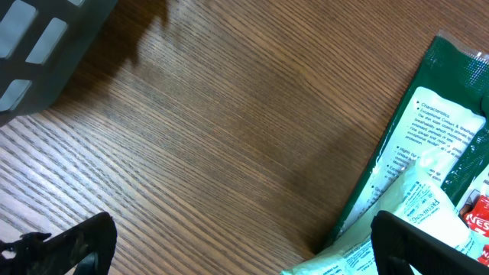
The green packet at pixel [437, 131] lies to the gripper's right.
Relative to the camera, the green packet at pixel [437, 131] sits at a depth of 17.5 cm.
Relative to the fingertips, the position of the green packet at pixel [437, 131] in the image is higher.
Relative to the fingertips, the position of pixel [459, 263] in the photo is lower.
